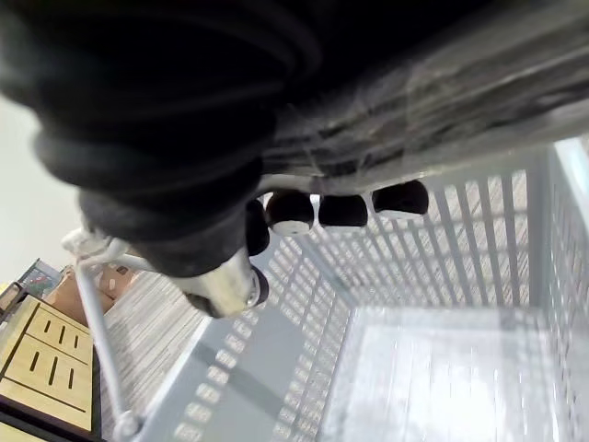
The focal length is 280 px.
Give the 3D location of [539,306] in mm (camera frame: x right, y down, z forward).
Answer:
(245, 72, 268)

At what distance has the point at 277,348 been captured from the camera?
27.6 centimetres

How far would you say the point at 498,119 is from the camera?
0.060 m

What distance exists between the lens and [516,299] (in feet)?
0.905

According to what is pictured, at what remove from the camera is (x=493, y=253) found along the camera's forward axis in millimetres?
247

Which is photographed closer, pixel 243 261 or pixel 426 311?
pixel 243 261

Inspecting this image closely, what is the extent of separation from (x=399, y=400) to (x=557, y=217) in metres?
0.227

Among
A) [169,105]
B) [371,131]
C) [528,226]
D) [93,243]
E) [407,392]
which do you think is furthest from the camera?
[407,392]

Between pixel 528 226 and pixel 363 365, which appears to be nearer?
pixel 528 226

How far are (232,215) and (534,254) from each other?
26.4 cm

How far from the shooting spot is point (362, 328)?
0.361m

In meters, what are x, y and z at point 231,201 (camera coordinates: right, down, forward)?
(-0.013, -0.007, 0.064)

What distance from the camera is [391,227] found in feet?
0.893

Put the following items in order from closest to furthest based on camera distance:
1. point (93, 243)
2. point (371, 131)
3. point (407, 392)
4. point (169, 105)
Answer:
1. point (169, 105)
2. point (371, 131)
3. point (93, 243)
4. point (407, 392)

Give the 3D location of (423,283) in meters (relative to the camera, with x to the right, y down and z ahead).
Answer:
(0.152, 0.057, 0.310)

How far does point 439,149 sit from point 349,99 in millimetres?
27

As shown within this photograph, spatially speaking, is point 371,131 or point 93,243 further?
point 93,243

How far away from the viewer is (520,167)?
18.4 centimetres

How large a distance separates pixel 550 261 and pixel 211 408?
0.273m

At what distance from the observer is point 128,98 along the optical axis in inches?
1.73

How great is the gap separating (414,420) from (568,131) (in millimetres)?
306

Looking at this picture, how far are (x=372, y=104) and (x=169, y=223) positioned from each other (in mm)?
52

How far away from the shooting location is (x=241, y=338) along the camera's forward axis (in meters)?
0.244
